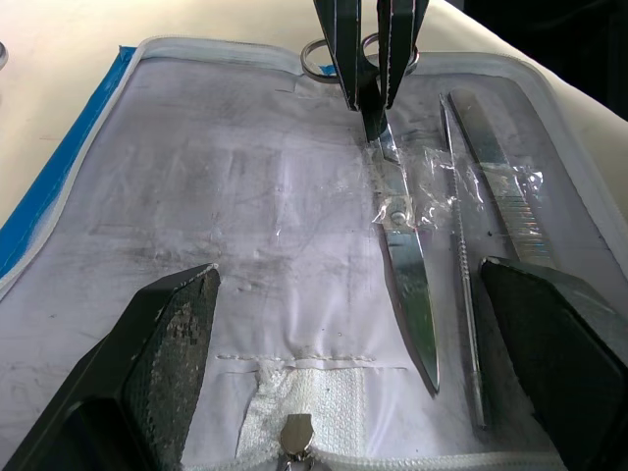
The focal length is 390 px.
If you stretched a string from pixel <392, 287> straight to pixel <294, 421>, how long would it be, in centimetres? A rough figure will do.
About 4 centimetres

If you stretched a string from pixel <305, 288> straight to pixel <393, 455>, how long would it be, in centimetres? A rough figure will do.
About 4 centimetres

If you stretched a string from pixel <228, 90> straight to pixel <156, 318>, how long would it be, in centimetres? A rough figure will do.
About 12 centimetres

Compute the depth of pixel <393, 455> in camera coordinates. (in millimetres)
About 74 millimetres

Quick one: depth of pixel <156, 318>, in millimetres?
About 67 millimetres

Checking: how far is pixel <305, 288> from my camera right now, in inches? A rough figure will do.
About 4 inches

